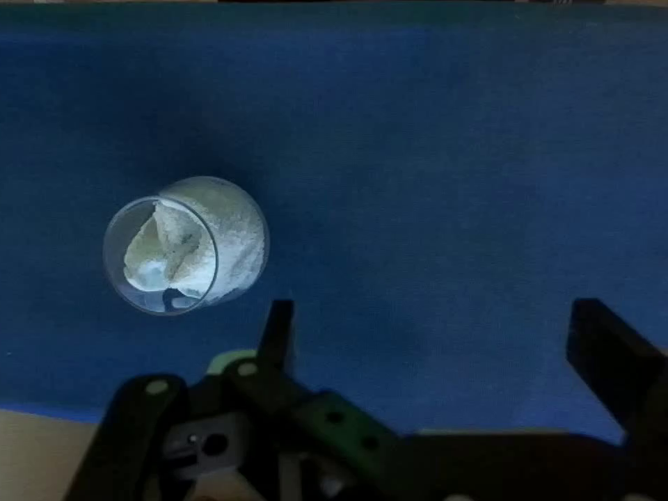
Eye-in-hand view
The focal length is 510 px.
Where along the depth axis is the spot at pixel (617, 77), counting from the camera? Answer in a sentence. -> The z-distance from the camera to the spot at pixel (617, 77) is 32.8 cm.
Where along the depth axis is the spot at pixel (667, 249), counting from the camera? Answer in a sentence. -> The z-distance from the camera to the spot at pixel (667, 249) is 34.9 cm.
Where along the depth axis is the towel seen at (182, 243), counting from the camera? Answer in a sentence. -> The z-distance from the camera to the towel seen at (182, 243) is 30.7 cm.
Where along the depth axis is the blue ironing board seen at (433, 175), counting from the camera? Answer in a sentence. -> The z-distance from the camera to the blue ironing board seen at (433, 175) is 36.6 cm.
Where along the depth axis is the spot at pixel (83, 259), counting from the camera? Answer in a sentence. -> The z-distance from the camera to the spot at pixel (83, 259) is 43.0 cm.
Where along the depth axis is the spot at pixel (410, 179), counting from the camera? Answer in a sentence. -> The z-distance from the camera to the spot at pixel (410, 179) is 36.9 cm.
